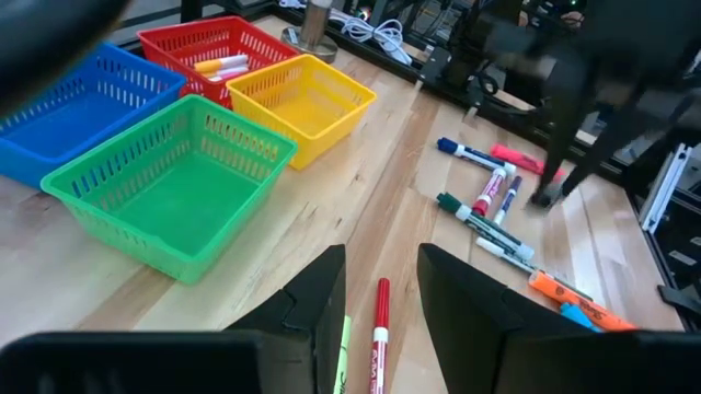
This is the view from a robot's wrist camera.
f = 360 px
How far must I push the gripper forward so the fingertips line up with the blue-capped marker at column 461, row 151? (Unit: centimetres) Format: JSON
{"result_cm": 40.6}
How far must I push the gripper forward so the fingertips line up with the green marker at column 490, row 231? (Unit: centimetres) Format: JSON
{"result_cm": 26.7}
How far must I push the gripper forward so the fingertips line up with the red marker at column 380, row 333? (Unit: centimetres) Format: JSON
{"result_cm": 12.6}
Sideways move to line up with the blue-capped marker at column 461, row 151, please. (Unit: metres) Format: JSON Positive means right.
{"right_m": 0.144}
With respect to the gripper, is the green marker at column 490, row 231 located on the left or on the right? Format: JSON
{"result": "right"}
